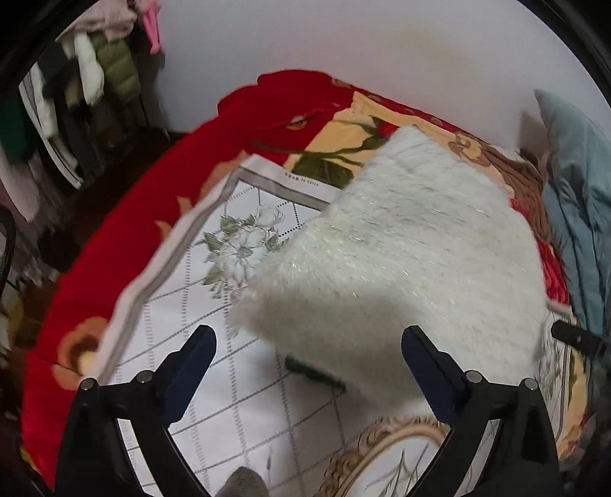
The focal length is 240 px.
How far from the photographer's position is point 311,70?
671 millimetres

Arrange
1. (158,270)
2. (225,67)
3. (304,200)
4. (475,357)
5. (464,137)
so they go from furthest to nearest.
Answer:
1. (225,67)
2. (464,137)
3. (304,200)
4. (158,270)
5. (475,357)

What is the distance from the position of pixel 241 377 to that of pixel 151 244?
25.1 cm

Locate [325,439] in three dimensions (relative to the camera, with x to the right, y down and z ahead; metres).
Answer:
(0.021, 0.209, 0.213)

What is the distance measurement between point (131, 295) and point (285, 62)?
92.7 cm

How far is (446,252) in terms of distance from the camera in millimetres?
182

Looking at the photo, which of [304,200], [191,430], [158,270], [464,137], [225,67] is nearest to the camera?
[191,430]

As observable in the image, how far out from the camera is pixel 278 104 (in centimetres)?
56.1

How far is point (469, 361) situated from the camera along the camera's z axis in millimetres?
153

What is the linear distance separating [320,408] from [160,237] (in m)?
0.344

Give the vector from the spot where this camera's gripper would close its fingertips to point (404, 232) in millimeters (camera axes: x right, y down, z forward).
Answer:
(83, -59, 58)

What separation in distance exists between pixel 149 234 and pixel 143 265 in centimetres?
5.9

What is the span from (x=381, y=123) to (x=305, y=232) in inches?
22.09

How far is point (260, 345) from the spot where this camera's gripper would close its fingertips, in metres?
0.168

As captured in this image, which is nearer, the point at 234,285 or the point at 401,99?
the point at 234,285

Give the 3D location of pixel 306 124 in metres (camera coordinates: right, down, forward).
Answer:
(-0.003, -0.348, 0.527)

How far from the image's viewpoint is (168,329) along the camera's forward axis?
0.870 ft

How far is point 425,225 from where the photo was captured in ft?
0.629

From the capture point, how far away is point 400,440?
198mm

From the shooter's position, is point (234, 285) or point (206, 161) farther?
point (206, 161)

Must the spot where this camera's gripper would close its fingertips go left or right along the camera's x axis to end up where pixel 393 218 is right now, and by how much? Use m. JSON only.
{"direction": "right", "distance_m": 0.076}

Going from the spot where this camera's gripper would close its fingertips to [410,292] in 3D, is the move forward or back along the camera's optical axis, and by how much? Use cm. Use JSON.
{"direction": "forward", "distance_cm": 4.2}

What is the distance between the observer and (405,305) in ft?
0.559

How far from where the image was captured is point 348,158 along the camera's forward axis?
46.6 centimetres

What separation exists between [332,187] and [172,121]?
1.370m

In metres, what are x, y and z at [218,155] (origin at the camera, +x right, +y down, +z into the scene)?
(-0.187, -0.218, 0.431)

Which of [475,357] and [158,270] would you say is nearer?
[475,357]
